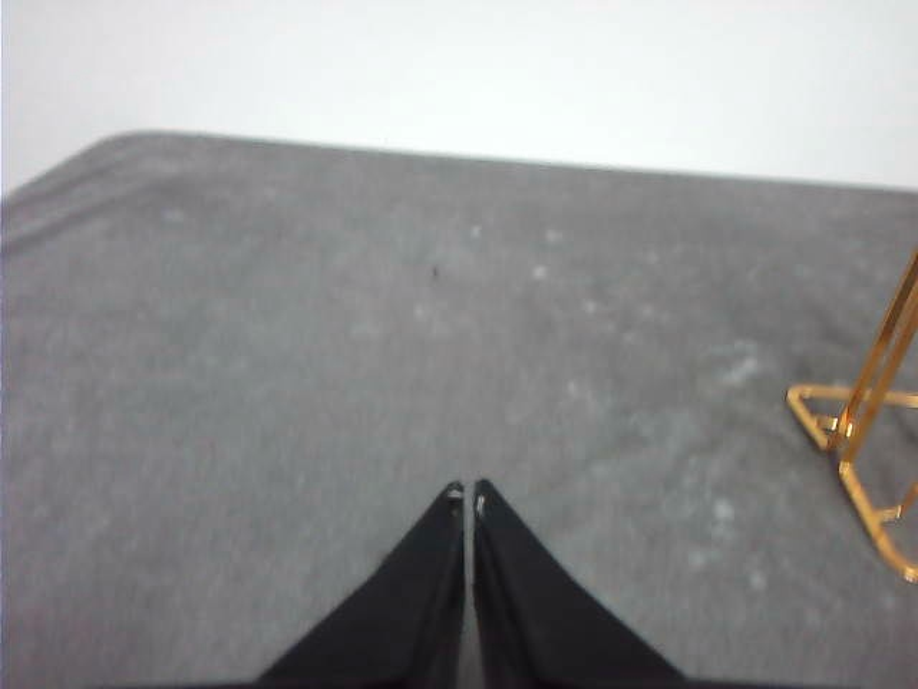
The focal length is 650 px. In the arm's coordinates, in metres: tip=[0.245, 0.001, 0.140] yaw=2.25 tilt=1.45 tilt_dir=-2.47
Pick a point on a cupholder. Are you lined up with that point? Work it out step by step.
Cupholder: pixel (851, 428)
Spot straight below the gripper: below the image
Error right in the image ≈ 0.191 m
Error up in the image ≈ 0.171 m
Image right, in the arm's axes = (cos(yaw), sin(yaw)) = (cos(2.25), sin(2.25)) = (-0.628, 0.778)
Image up, in the arm's axes = (-sin(yaw), cos(yaw)) = (-0.778, -0.628)
Move = error right × image right + error up × image up = 0.191 × (-0.628, 0.778) + 0.171 × (-0.778, -0.628) = (-0.253, 0.041) m
Goal = tip + move = (0.245, 0.001) + (-0.253, 0.041) = (-0.008, 0.042) m
Length of the move = √((-0.253)² + 0.041²) = 0.256 m
Lined up (within 0.02 m)? 0.256 ≥ 0.02, so no
